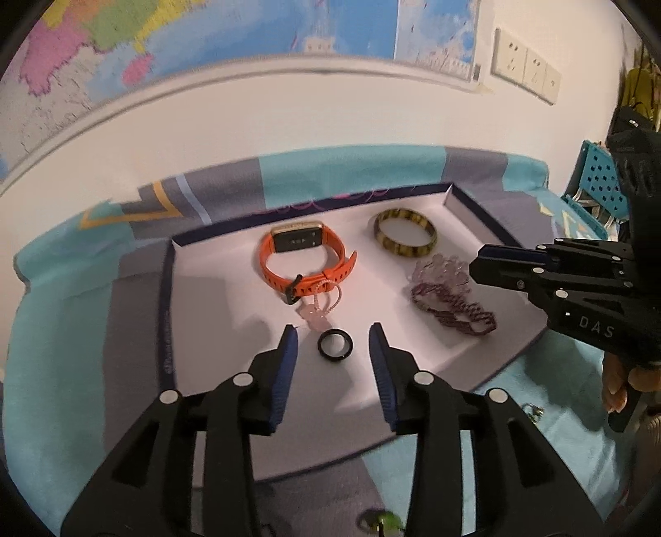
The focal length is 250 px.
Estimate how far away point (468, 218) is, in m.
0.250
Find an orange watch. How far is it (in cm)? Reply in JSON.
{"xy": [301, 236], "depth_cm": 20.2}
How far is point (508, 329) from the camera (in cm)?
16.6
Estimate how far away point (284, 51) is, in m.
0.181
